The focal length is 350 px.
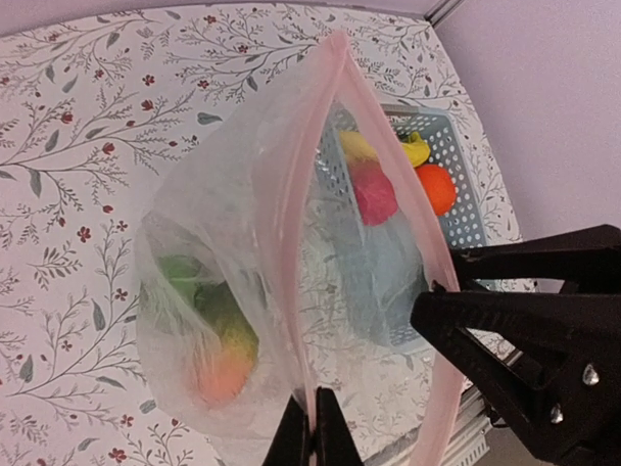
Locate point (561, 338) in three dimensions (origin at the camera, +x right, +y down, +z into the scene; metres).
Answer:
(0.070, 0.030, 0.078)

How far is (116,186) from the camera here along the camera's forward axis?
35.3 cm

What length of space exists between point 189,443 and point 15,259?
0.28 meters

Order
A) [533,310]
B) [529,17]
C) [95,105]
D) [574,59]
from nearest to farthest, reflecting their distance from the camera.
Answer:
1. [533,310]
2. [95,105]
3. [574,59]
4. [529,17]

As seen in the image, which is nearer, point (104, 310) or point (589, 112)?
point (104, 310)

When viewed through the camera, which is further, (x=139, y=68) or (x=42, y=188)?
(x=139, y=68)

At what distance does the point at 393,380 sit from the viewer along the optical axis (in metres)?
0.43

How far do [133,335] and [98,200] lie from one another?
15.4 centimetres

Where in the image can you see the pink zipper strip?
(294, 250)

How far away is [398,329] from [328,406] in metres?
0.38

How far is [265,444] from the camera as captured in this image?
1.135 ft

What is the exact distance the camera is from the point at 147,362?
1.074ft

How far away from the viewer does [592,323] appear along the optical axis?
0.234 ft

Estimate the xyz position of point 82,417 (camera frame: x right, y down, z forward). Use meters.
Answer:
(-0.247, 0.201, 0.285)

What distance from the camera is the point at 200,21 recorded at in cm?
43.5

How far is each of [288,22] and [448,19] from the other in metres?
0.42

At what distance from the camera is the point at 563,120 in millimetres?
523

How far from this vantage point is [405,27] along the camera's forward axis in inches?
24.20
